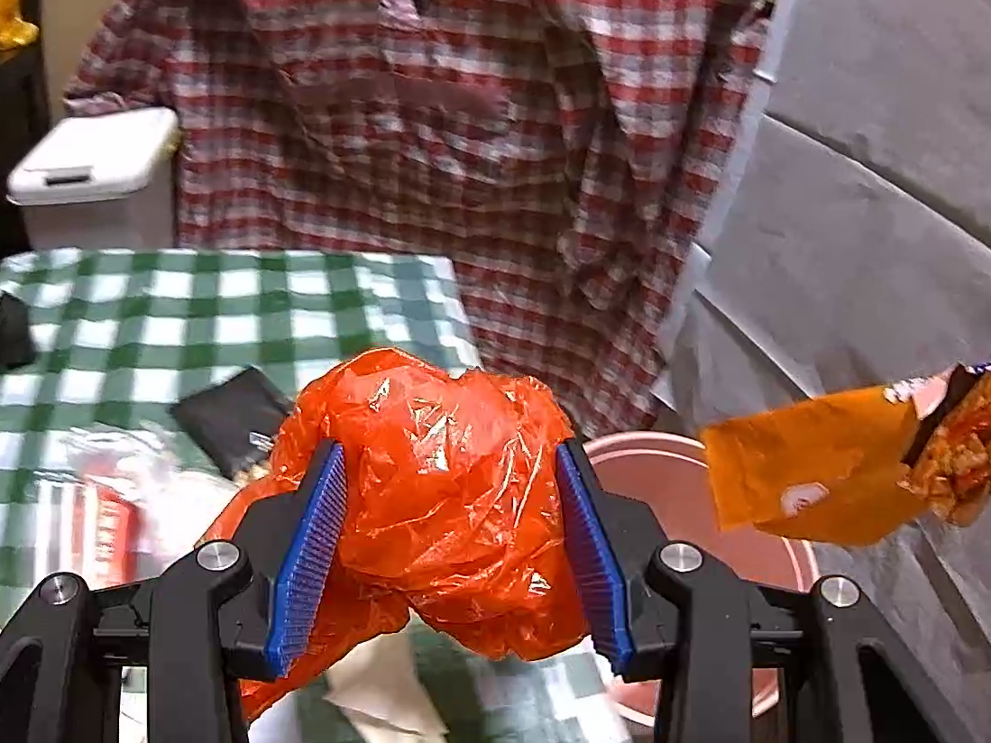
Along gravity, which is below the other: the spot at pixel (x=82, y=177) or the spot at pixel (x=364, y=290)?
The spot at pixel (x=364, y=290)
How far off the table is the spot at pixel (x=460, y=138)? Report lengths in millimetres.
Approx. 53 mm
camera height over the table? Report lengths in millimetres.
Approx. 284 mm
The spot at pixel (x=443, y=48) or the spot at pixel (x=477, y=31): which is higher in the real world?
The spot at pixel (x=477, y=31)
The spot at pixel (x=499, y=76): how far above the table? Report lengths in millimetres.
Approx. 140 mm
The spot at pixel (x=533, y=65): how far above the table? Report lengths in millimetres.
Approx. 163 mm
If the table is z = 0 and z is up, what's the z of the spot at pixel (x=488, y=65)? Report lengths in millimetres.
Approx. 149 mm
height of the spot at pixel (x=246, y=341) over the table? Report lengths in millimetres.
Approx. 0 mm
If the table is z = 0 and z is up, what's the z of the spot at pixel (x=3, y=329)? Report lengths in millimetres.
Approx. 35 mm
